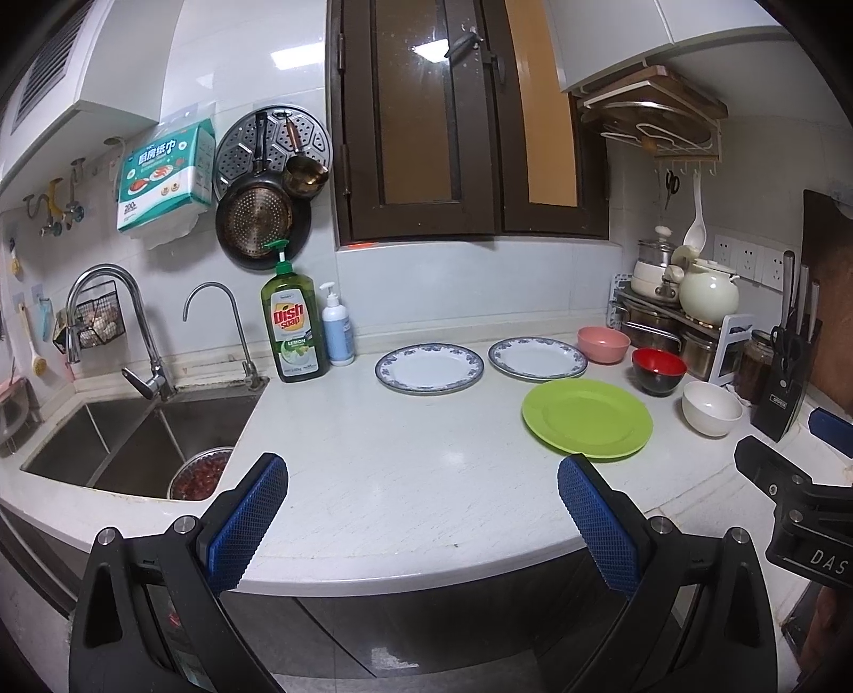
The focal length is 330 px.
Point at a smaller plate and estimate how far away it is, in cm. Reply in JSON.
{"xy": [419, 369], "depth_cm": 67.7}
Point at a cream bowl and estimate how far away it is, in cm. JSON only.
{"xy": [703, 400], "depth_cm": 42.6}
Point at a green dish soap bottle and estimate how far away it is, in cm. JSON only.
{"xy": [294, 325], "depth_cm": 60.4}
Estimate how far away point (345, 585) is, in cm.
26.4
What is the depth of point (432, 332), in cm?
77.3
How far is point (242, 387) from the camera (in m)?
0.67
